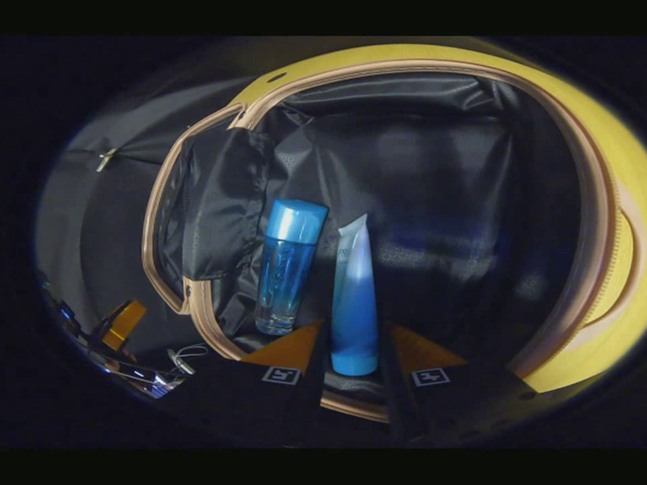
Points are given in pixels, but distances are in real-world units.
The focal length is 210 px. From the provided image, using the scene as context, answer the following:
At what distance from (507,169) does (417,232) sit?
0.339ft

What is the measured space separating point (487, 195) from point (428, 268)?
0.258 ft

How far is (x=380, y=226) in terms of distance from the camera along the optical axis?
0.141 m

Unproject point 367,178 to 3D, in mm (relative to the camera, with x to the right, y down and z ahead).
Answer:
(33, -57, 149)

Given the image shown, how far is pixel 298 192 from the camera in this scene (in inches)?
6.74

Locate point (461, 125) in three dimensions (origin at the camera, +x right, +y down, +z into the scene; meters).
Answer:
(0.108, -0.118, 0.108)

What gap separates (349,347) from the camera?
0.382 ft

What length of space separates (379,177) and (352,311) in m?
0.111

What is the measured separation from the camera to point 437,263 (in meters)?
0.125

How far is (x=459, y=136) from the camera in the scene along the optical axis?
0.367 feet

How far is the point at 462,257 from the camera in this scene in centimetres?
11.7

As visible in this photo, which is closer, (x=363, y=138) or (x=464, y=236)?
(x=464, y=236)

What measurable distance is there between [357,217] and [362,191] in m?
0.024

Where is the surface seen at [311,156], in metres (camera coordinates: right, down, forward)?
(-0.014, -0.089, 0.169)

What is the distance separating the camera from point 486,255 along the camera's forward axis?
10.9 cm

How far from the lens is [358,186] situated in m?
0.152

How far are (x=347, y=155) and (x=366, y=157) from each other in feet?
0.055

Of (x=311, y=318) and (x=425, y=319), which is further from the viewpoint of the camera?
(x=311, y=318)

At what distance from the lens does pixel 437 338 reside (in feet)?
0.395
